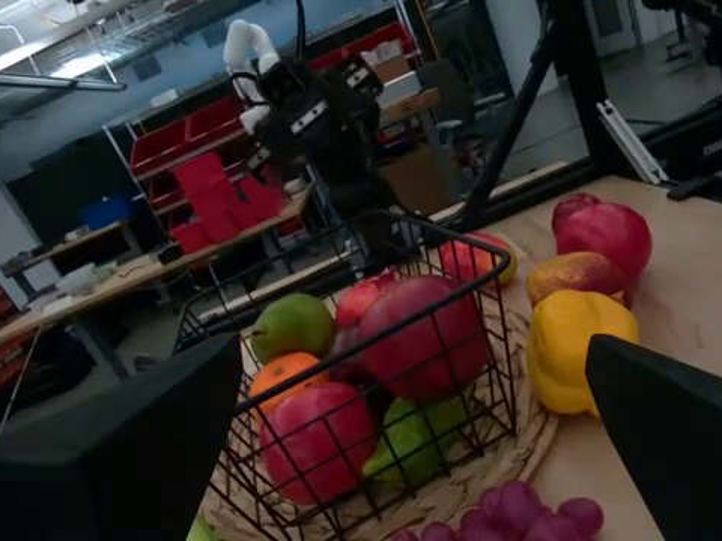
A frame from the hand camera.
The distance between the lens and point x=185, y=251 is 235 centimetres.
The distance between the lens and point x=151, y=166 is 390 centimetres.
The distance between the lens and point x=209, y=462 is 9 centimetres.
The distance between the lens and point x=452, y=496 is 30 centimetres.
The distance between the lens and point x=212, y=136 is 389 centimetres.
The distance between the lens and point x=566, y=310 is 31 centimetres.
